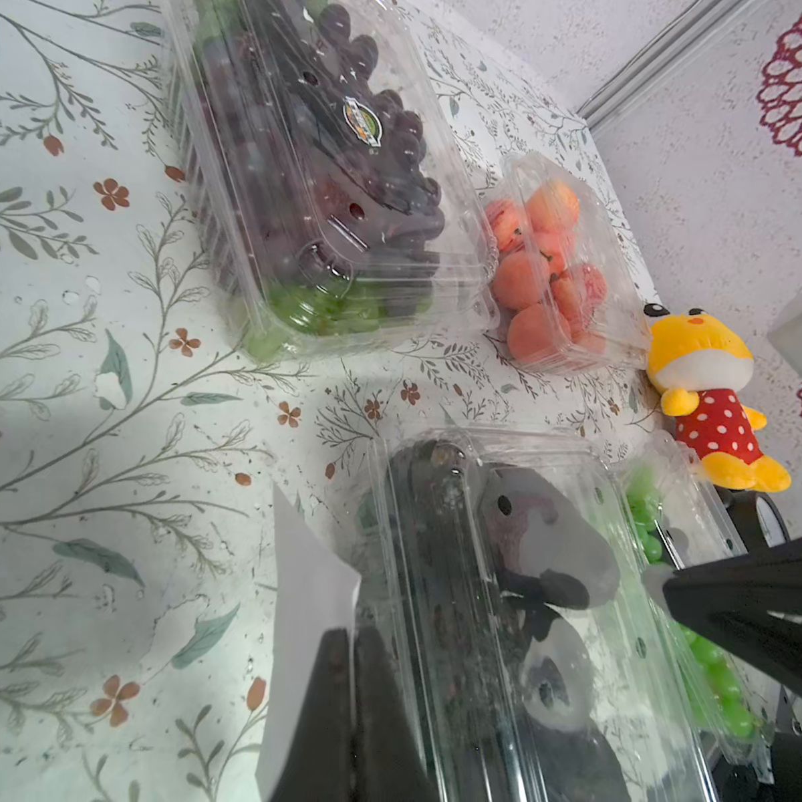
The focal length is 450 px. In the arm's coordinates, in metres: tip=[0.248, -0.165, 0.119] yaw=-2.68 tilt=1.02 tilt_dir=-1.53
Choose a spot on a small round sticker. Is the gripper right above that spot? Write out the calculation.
Small round sticker: pixel (363, 121)
Where the gripper would land: (207, 634)
Offset right in the image ≈ 0.018 m
Offset up in the image ≈ 0.200 m
Image right, in the arm's axes = (cos(yaw), sin(yaw)) = (cos(-2.68), sin(-2.68)) = (-0.895, -0.445)
Image up, in the arm's axes = (-sin(yaw), cos(yaw)) = (0.445, -0.895)
Move = offset right × image right + offset up × image up = 0.018 × (-0.895, -0.445) + 0.200 × (0.445, -0.895) = (0.073, -0.187) m
Goal = tip + move = (0.248, -0.165) + (0.073, -0.187) = (0.321, -0.352) m
Length of the move = √(0.073² + (-0.187)²) = 0.201 m
Lined up (within 0.02 m)? 0.201 ≥ 0.02, so no
